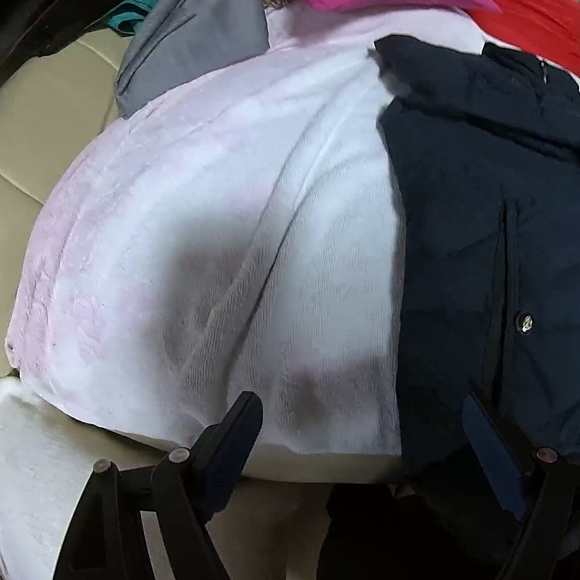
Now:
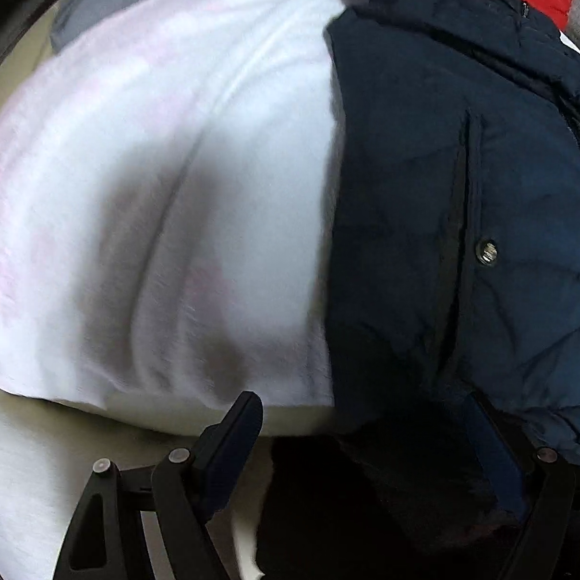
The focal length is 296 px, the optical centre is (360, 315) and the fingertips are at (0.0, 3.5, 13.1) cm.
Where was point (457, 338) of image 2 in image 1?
[502, 395]
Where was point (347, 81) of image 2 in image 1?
[403, 179]
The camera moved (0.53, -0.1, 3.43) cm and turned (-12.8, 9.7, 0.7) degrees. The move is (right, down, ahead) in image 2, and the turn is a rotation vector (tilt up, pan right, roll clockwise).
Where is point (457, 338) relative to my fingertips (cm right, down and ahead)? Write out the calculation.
In image 1: (502, 395)
Lens distortion: too large to triangulate
Depth ≈ 15.1 cm
Right of the camera ≈ 5.1 cm
Down from the camera ≈ 1.2 cm
Offset = (right, down, depth) − fingertips = (5.1, 1.2, 15.1) − (0.0, 3.5, 13.1) = (5.1, -2.3, 2.0) cm
Is that point where the fingertips would close? no
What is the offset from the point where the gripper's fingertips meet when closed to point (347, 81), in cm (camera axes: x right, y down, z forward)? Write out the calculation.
In image 1: (403, 179)
Lens distortion: too large to triangulate
Depth ≈ 13.9 cm
Right of the camera ≈ -0.8 cm
Down from the camera ≈ -14.3 cm
Offset = (right, down, depth) − fingertips = (-0.8, -14.3, 13.9) − (0.0, 3.5, 13.1) = (-0.8, -17.8, 0.8) cm
Is that point where the fingertips would close? no
